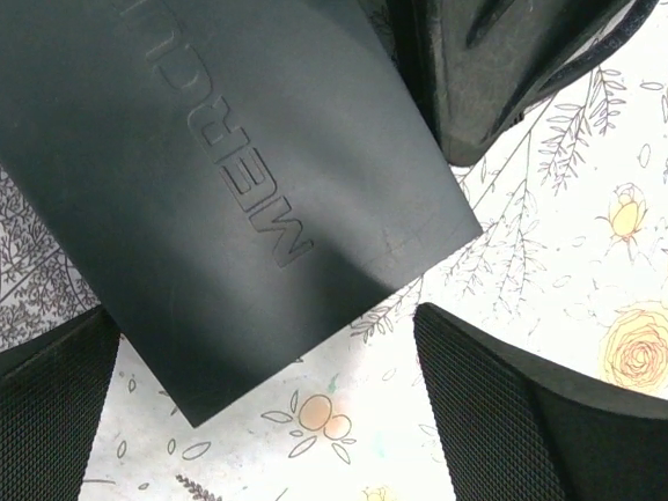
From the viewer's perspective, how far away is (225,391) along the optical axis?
0.435 feet

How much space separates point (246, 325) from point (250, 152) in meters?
0.046

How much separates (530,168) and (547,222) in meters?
0.020

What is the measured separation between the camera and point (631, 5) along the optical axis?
17.4cm

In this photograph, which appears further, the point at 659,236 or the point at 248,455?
the point at 659,236

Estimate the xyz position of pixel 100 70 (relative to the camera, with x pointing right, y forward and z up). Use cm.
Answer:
(-5.7, 11.4, 4.4)

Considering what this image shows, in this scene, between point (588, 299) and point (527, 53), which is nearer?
point (527, 53)

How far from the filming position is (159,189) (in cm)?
12.2

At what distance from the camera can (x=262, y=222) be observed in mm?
130

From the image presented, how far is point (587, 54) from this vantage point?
0.165 m

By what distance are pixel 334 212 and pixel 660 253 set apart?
139 mm

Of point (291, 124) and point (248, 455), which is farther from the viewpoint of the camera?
point (248, 455)

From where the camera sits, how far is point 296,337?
0.447 ft

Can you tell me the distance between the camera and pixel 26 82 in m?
0.110

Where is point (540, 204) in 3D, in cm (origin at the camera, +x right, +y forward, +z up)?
(7.1, 18.3, 1.6)

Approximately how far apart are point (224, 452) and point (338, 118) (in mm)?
112

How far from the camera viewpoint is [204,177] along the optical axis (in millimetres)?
125

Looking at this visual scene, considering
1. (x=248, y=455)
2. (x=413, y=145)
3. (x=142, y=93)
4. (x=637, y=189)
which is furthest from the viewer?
(x=637, y=189)

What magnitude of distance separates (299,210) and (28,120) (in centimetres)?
7.0

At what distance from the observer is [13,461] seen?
8.2 cm

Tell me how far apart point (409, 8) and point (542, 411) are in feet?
0.349

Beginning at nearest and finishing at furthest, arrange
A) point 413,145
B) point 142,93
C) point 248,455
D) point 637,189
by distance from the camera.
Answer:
point 142,93 < point 413,145 < point 248,455 < point 637,189

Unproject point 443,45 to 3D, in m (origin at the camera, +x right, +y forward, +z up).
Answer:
(0.026, 0.124, 0.050)
